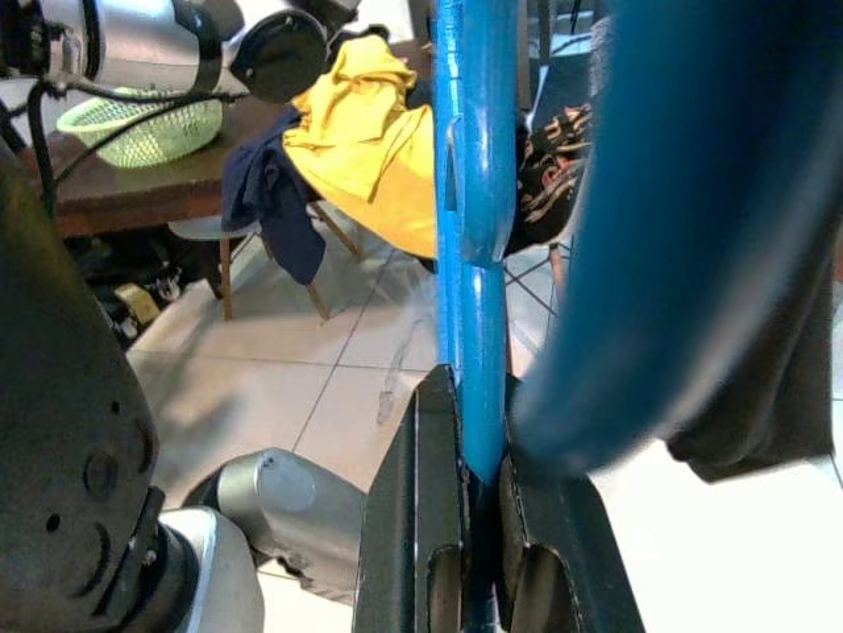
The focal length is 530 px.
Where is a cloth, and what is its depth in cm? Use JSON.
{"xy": [265, 190], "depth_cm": 84.9}
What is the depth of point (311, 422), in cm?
135.6
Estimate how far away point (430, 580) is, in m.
0.061
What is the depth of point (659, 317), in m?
0.065
